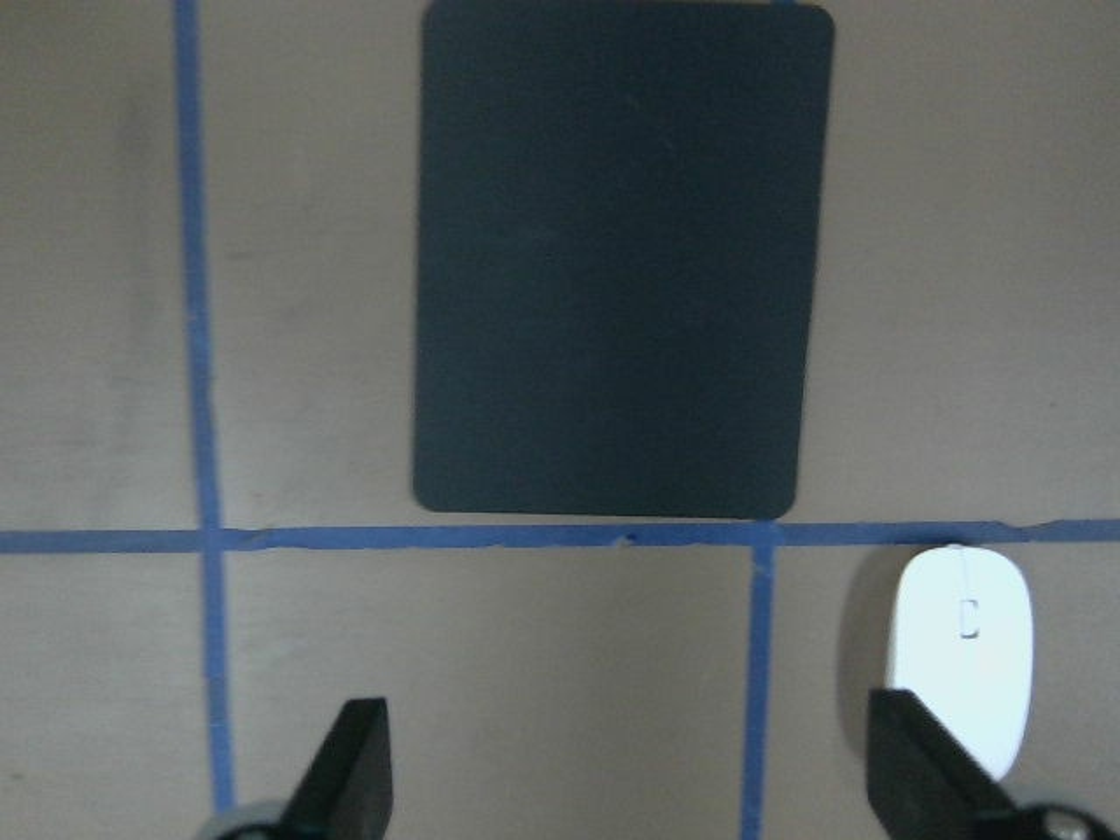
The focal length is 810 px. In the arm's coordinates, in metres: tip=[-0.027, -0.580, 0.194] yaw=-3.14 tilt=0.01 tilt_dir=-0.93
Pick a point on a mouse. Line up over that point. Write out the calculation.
Mouse: pixel (963, 622)
Spot straight below the gripper: (596, 519)
Error right in the picture ≈ 0.151 m
Error up in the picture ≈ -0.042 m
Picture right, in the arm's axes = (cos(yaw), sin(yaw)) = (cos(-3.14), sin(-3.14)) = (-1.000, -0.002)
Picture up, in the arm's axes = (-sin(yaw), cos(yaw)) = (0.002, -1.000)
Move = error right · picture right + error up · picture up = 0.151 · (-1.000, -0.002) + (-0.042) · (0.002, -1.000) = (-0.151, 0.042) m
Goal = tip + move = (-0.027, -0.580) + (-0.151, 0.042) = (-0.178, -0.538) m
Length of the move = √((-0.151)² + 0.042²) = 0.157 m
Lined up already (within 0.02 m)? 0.157 ≥ 0.02, so no
